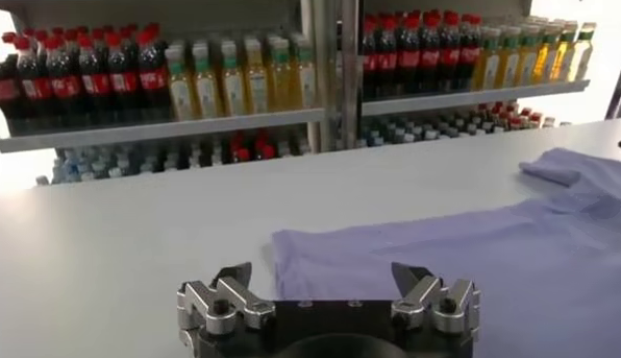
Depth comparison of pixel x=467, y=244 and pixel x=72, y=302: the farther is pixel x=467, y=244.
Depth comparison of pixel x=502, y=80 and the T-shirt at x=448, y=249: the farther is pixel x=502, y=80.
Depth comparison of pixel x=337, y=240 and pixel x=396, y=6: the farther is pixel x=396, y=6.
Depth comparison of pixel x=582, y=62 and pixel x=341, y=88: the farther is pixel x=582, y=62.
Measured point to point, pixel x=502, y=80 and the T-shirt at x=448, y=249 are 108 cm apart.
